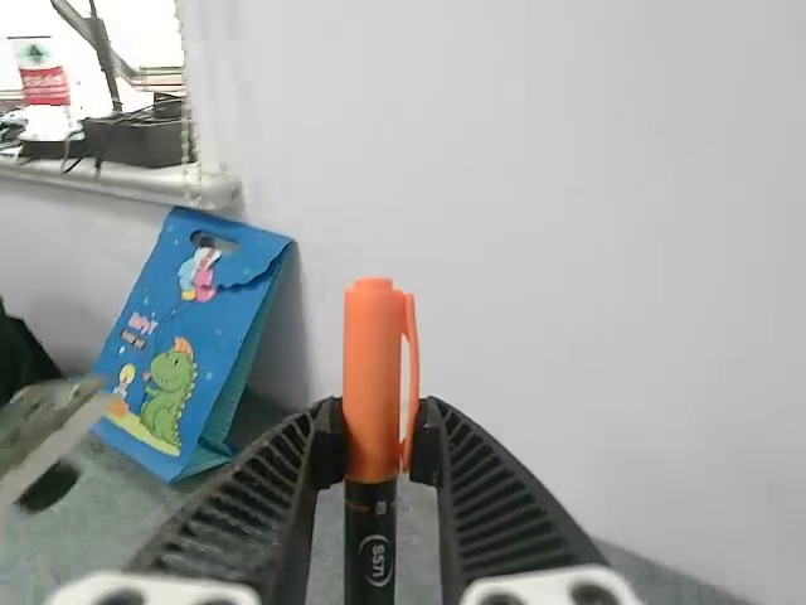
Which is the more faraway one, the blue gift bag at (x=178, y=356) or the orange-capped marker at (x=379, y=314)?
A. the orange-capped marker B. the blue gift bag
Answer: B
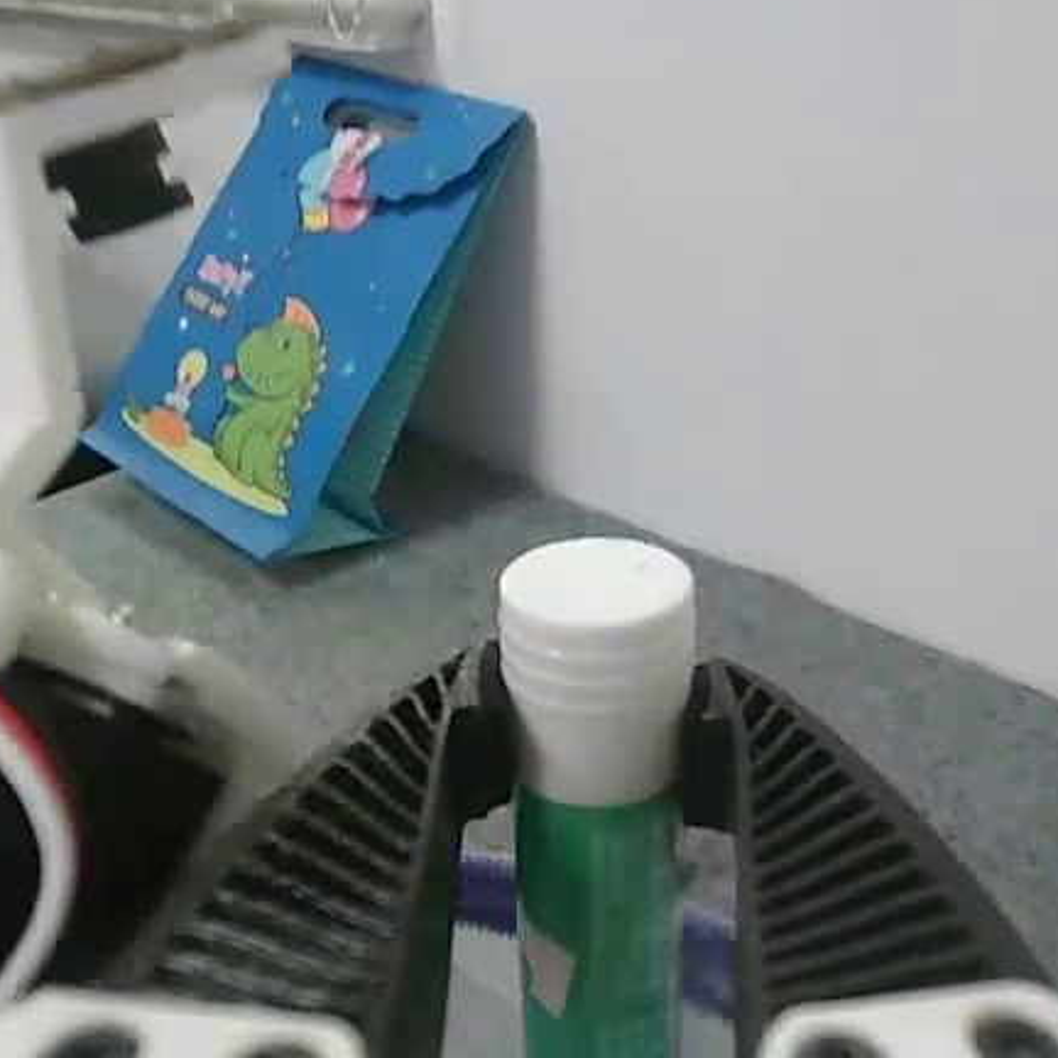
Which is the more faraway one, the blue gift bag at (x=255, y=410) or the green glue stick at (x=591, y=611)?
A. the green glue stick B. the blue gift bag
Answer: B
